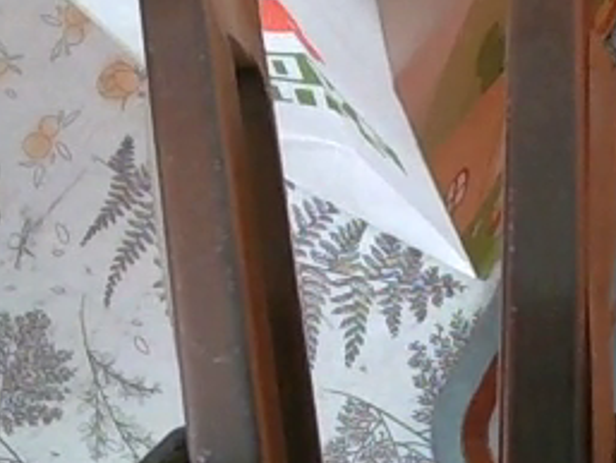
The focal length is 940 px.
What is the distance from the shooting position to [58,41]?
417 mm

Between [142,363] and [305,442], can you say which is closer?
[305,442]

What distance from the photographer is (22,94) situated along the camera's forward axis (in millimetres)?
416

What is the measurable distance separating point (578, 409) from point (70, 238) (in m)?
0.343

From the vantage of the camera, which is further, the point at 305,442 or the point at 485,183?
the point at 485,183

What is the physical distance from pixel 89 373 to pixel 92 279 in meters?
0.038

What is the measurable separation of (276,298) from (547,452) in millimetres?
30

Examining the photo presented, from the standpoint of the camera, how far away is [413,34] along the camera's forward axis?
16.1 centimetres

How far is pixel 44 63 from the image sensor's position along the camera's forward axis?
0.417m

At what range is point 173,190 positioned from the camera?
8.7cm

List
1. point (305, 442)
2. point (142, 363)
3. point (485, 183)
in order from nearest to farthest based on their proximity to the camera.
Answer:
point (305, 442) → point (485, 183) → point (142, 363)

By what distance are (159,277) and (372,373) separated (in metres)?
0.096

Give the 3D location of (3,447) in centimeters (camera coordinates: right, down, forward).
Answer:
(-12.1, 8.5, 39.3)

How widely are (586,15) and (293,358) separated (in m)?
0.044

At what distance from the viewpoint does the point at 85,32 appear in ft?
1.362

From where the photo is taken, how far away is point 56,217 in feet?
1.325

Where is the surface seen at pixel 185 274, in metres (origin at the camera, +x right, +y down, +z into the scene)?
(-0.011, 0.004, 0.086)

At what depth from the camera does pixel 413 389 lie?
0.361m

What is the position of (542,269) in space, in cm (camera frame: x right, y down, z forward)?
(2.1, 0.3, 8.3)

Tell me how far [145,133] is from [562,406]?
1.112 ft

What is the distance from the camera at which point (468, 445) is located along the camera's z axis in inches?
13.70

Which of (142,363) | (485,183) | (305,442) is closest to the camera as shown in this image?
(305,442)
